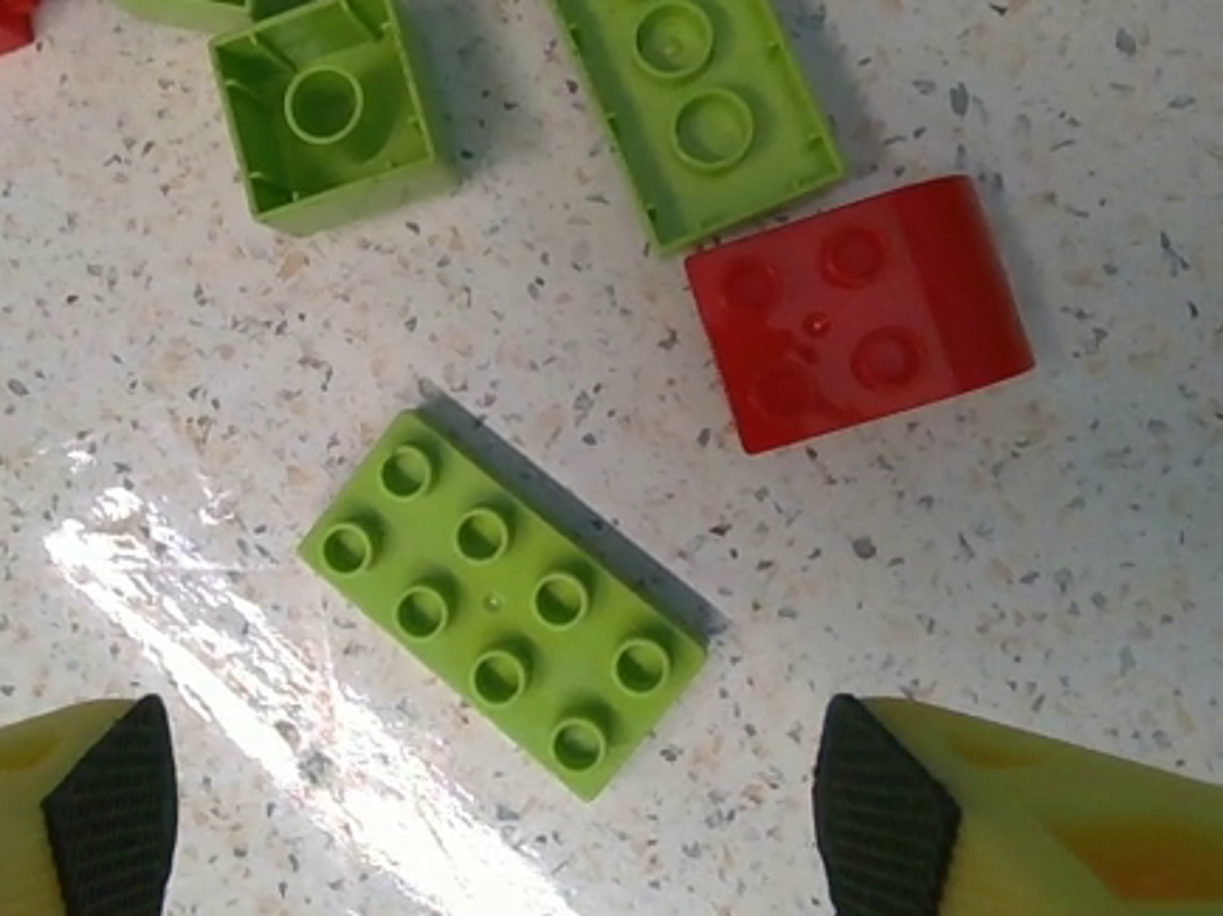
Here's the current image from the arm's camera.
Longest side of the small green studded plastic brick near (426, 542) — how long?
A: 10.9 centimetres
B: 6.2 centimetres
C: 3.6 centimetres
B
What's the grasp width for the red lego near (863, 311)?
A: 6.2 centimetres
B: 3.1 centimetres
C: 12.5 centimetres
B
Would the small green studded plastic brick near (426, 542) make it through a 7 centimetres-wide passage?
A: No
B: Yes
B
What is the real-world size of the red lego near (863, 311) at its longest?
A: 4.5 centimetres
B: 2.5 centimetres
A
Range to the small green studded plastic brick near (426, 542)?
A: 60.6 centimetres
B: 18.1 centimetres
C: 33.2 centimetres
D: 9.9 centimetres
B
